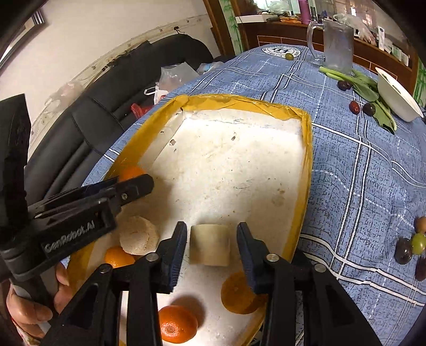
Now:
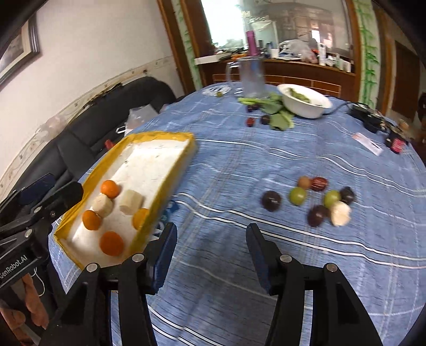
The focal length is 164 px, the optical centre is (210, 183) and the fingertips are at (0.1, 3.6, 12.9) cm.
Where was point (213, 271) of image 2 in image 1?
out of view
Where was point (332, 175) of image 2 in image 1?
out of view
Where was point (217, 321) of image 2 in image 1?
out of view
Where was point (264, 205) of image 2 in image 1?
[398, 257]
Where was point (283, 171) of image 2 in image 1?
[411, 206]
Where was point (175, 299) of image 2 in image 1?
out of view
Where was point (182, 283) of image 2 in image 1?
out of view
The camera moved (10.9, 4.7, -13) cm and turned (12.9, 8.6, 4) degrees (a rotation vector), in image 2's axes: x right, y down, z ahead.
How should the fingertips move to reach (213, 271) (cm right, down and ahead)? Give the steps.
Match in image 1: out of view, so can't triangulate
Depth ~ 15.9 cm
Right of the camera ~ 0.3 cm
Down from the camera ~ 9.5 cm
Offset = (right, down, depth) - fingertips = (0.3, 9.5, 15.9) - (0.1, 3.6, 12.9) = (0.2, 5.9, 3.0) cm
Between the fingers? no
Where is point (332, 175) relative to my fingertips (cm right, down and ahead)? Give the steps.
Match in image 1: out of view, so can't triangulate
Depth ~ 21.1 cm
Right of the camera ~ 19.7 cm
Down from the camera ~ -1.3 cm
Offset = (right, down, depth) - fingertips = (19.7, -1.3, 21.1) - (0.1, 3.6, 12.9) = (19.6, -4.9, 8.2) cm
Between the fingers? no
